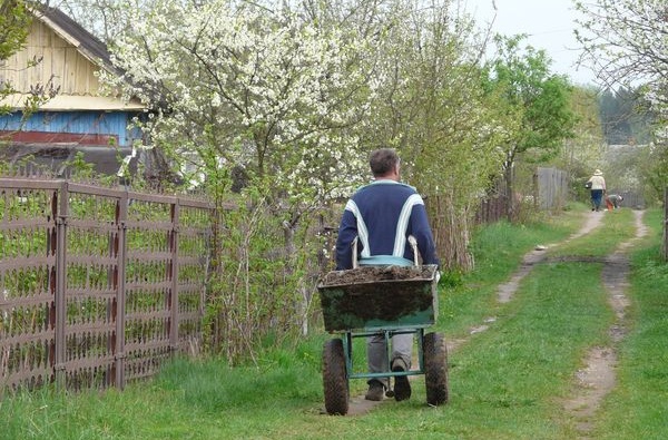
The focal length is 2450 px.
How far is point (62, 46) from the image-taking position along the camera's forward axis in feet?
167

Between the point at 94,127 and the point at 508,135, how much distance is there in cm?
1115

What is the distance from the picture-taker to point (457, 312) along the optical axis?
1518 inches

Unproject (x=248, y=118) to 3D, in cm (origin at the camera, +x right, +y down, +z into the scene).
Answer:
(-121, -144, 3487)

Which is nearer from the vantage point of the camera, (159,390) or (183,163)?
(159,390)

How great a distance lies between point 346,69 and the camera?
39.7 meters

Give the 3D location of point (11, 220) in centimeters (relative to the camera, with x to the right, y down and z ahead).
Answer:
(-215, 0, 1634)

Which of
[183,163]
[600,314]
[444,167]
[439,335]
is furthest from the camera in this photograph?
[444,167]

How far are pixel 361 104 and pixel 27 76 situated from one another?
13.9 metres

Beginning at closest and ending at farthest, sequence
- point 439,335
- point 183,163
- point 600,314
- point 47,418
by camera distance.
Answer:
point 47,418
point 439,335
point 183,163
point 600,314

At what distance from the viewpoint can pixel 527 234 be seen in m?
71.6

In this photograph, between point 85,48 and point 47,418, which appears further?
point 85,48

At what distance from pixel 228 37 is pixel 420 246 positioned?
18882mm

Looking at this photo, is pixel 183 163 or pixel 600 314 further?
pixel 600 314

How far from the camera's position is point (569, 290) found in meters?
44.2

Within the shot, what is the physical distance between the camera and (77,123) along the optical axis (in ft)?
168

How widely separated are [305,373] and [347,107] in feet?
56.2

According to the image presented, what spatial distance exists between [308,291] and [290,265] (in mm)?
3648

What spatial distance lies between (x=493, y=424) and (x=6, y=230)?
3.94 m

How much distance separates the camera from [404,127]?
4316 cm

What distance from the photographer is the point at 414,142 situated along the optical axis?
144 feet

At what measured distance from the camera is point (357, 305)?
1850 cm

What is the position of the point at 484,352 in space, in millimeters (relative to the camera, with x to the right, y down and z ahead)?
(1692, 1486, 27437)
